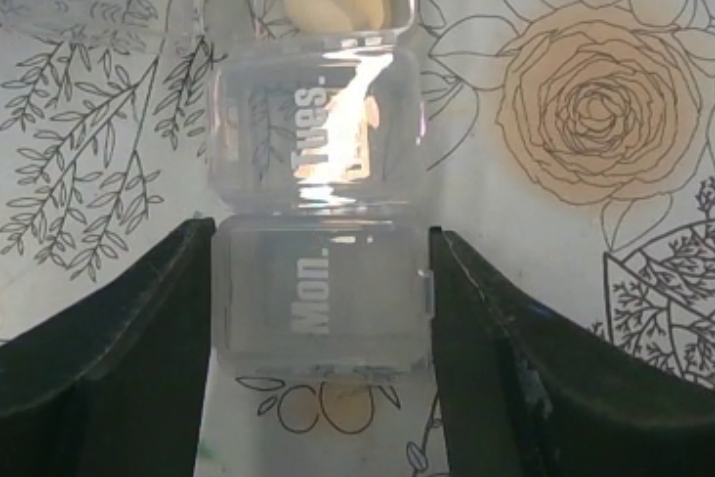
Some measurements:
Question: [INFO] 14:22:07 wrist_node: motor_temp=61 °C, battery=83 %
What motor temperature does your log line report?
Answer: The log line reports a motor temperature of 61 °C.

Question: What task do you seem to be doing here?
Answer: Handling a pill organizer

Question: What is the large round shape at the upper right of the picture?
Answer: It is a printed orange flower with black outlined petals.

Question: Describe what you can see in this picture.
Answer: Two dark gripper fingers are on either side of a clear plastic compartment marked "Mon.", with one marked "Tues." above it, on a white surface printed with flowers and leaves.

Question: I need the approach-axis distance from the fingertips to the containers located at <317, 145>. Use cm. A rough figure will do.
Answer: 2 cm

